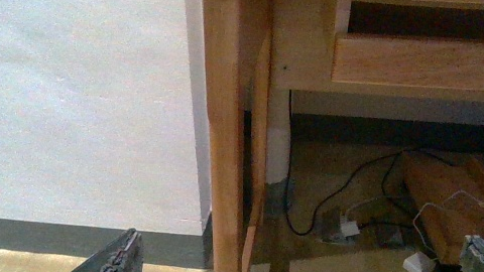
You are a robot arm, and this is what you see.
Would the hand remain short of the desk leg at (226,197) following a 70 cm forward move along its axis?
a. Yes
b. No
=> b
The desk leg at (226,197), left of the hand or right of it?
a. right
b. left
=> b
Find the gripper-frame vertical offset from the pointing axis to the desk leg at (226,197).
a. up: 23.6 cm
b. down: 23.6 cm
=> b
